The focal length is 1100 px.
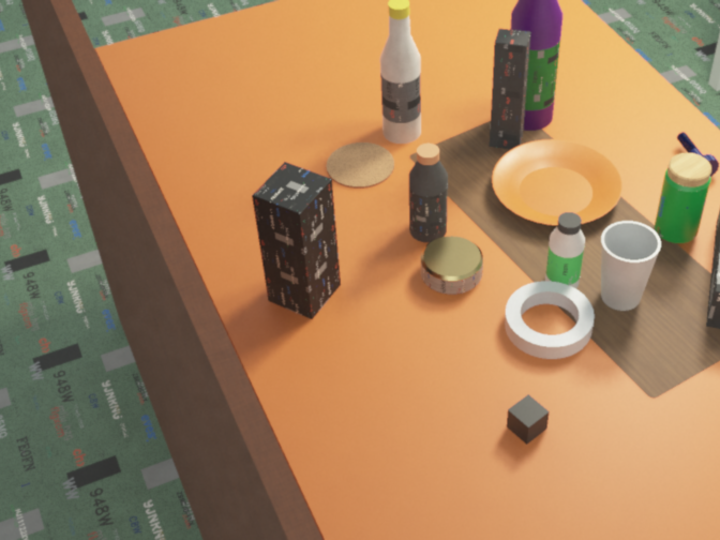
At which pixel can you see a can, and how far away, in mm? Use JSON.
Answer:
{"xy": [451, 265], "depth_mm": 1462}

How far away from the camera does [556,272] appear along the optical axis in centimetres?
144.0

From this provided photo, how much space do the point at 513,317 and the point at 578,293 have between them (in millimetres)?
97

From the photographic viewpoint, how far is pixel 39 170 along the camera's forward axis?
273.4 cm

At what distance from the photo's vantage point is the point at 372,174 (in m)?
1.645

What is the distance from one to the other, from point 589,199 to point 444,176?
0.247 metres

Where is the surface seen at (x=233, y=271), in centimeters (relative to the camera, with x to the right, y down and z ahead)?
(-17.5, 0.2, 152.2)

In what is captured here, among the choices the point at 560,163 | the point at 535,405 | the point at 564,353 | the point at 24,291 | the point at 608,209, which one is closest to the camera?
the point at 535,405

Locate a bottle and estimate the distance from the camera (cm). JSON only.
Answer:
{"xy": [401, 78], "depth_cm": 161.0}

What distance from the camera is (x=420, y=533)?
1.223 metres

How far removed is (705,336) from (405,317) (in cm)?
38.9

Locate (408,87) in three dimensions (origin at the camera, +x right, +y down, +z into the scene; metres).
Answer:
(0.072, -0.271, 1.623)

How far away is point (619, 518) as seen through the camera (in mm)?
1223

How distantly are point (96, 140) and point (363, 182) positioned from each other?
0.534 m

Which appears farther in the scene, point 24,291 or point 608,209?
point 24,291

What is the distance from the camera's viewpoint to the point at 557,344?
53.98 inches

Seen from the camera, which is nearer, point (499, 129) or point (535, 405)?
point (535, 405)

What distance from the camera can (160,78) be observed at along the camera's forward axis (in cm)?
184.3

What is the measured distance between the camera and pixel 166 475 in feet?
6.867
